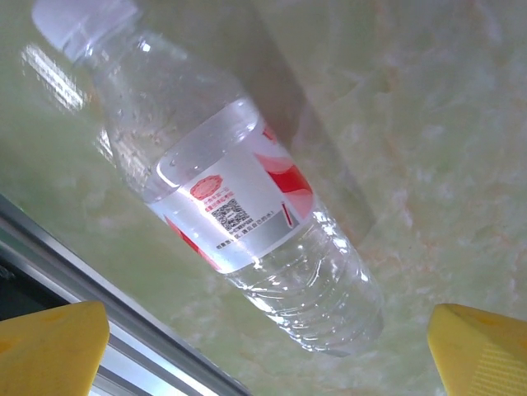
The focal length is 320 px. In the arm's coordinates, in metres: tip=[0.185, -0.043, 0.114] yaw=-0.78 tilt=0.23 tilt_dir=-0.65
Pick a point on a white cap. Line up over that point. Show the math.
White cap: pixel (72, 25)
Going straight down, the gripper lands at: (244, 223)
Error right in the picture ~ -0.055 m
Error up in the picture ~ 0.072 m
Picture right, in the arm's axes = (cos(yaw), sin(yaw)) = (cos(-0.78), sin(-0.78)) = (0.711, -0.703)
Picture up, in the arm's axes = (-sin(yaw), cos(yaw)) = (0.703, 0.711)
Move = error right * picture right + error up * picture up = -0.055 * (0.711, -0.703) + 0.072 * (0.703, 0.711) = (0.012, 0.090) m
New position = tip + move = (0.185, -0.043) + (0.012, 0.090) = (0.197, 0.047) m
Length of the move = sqrt(0.012**2 + 0.090**2) = 0.091 m
Lined up to begin with (within 0.02 m)? 0.091 >= 0.02, so no
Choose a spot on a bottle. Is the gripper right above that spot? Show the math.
Bottle: pixel (196, 150)
Going straight down, the gripper lands at: (244, 223)
Error right in the picture ~ -0.016 m
Error up in the picture ~ 0.030 m
Picture right, in the arm's axes = (cos(yaw), sin(yaw)) = (cos(-0.78), sin(-0.78)) = (0.711, -0.703)
Picture up, in the arm's axes = (-sin(yaw), cos(yaw)) = (0.703, 0.711)
Move = error right * picture right + error up * picture up = -0.016 * (0.711, -0.703) + 0.030 * (0.703, 0.711) = (0.010, 0.033) m
New position = tip + move = (0.185, -0.043) + (0.010, 0.033) = (0.195, -0.010) m
Length of the move = sqrt(0.010**2 + 0.033**2) = 0.034 m
Lined up (within 0.02 m)? 0.034 >= 0.02, so no
